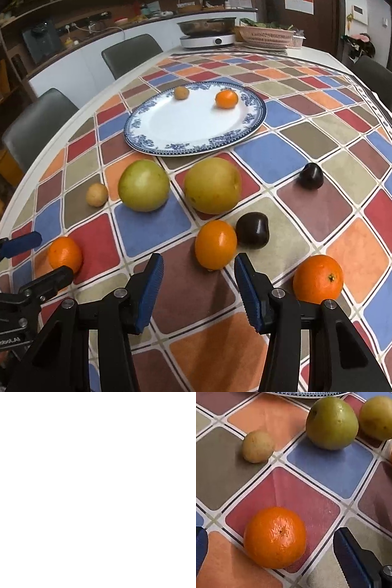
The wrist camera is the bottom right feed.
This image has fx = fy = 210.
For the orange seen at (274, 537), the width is 3.8 cm.
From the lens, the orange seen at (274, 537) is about 11.3 cm away.
